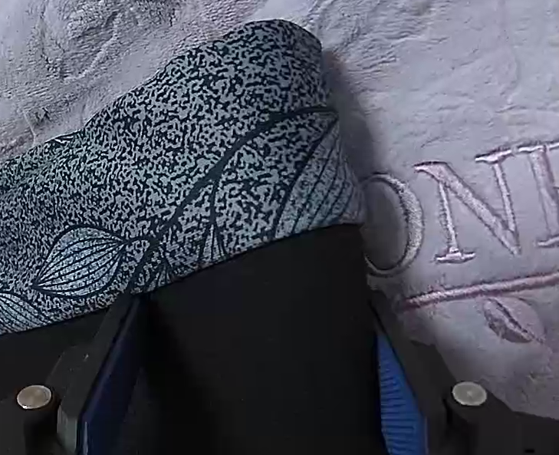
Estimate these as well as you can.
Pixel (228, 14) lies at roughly 13.7 centimetres from the camera.
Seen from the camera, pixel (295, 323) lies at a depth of 11.2 centimetres.
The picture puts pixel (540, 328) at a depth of 10.8 centimetres.
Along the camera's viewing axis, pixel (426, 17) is 11.8 centimetres out.
